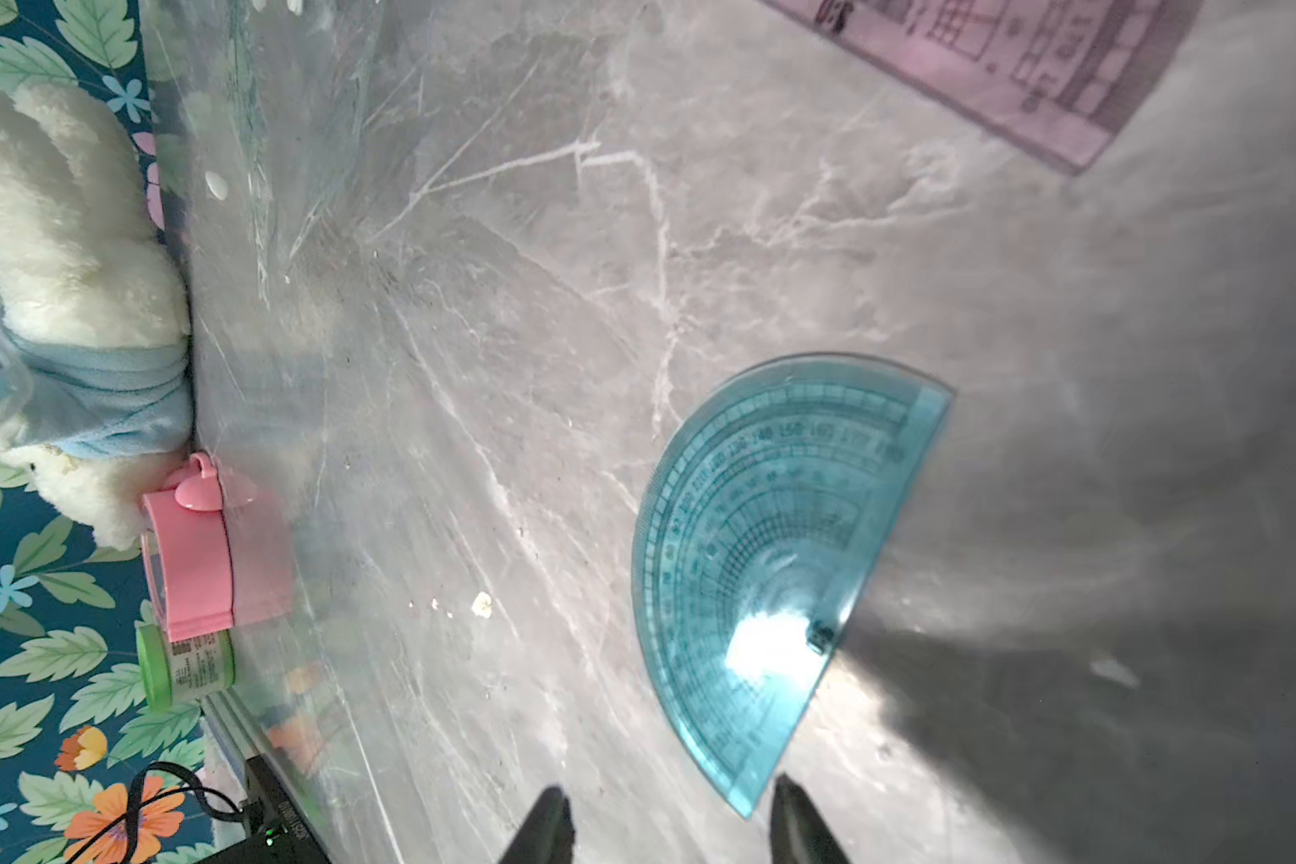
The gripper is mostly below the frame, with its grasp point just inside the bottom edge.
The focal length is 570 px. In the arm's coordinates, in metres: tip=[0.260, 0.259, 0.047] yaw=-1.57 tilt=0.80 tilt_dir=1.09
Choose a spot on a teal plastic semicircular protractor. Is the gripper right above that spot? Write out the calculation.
Teal plastic semicircular protractor: at (775, 525)
Where the gripper would land: (778, 727)
Gap right in the picture ≈ -0.002 m
Gap up in the picture ≈ 0.041 m
Picture right, in the arm's axes = (cos(yaw), sin(yaw)) = (cos(-1.57), sin(-1.57)) = (0.001, -1.000)
Picture up, in the arm's axes = (-sin(yaw), cos(yaw)) = (1.000, 0.001)
Move = gap right × picture right + gap up × picture up = -0.002 × (0.001, -1.000) + 0.041 × (1.000, 0.001) = (0.041, 0.002) m
New position = tip + move = (0.260, 0.259) + (0.041, 0.002) = (0.301, 0.261) m
Distance to move = √(0.041² + 0.002²) = 0.041 m
Lined up (within 0.02 m)? 0.041 ≥ 0.02, so no
